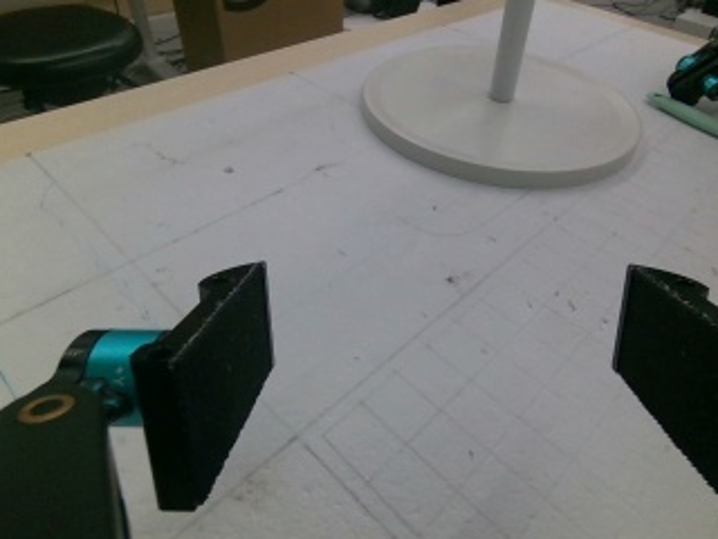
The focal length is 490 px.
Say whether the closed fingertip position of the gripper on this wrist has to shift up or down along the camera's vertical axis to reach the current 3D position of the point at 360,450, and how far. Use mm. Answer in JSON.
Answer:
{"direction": "down", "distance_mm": 58}

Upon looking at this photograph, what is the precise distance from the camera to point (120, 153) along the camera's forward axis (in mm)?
316

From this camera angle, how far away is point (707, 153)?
1.128ft

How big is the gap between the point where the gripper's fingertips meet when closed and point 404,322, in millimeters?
108

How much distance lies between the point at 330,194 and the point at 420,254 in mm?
72

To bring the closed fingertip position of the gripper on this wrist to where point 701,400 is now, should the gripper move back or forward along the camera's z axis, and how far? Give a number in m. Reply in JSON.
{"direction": "back", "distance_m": 0.039}

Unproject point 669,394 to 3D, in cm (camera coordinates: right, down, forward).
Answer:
(5.6, 2.2, 8.3)

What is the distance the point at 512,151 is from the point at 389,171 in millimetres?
82

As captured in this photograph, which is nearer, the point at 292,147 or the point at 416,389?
the point at 416,389

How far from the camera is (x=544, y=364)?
0.203 metres

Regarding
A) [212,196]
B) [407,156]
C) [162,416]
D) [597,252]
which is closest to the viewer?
[162,416]

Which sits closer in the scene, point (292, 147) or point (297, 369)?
point (297, 369)

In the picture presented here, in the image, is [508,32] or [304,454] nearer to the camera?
[304,454]

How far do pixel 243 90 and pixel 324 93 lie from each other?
0.206 feet

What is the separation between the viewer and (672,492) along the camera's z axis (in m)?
0.164

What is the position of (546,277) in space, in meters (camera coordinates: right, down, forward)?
(0.096, 0.004, 0.242)

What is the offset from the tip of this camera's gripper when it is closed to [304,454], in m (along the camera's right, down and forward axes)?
(-0.038, 0.058, 0.062)

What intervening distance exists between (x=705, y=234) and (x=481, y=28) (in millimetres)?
370

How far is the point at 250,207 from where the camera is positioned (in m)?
0.279

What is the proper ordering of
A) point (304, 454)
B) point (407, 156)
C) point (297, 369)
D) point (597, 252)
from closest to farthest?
point (304, 454) → point (297, 369) → point (597, 252) → point (407, 156)

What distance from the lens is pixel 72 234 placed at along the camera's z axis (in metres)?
0.258

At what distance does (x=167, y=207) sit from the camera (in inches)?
10.89

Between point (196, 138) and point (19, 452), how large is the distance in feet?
0.997

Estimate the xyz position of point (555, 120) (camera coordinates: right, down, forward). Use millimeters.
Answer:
(143, -109, 344)

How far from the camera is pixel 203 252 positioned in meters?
0.251

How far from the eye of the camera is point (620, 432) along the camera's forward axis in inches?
7.11

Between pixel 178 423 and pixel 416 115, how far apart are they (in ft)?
1.008
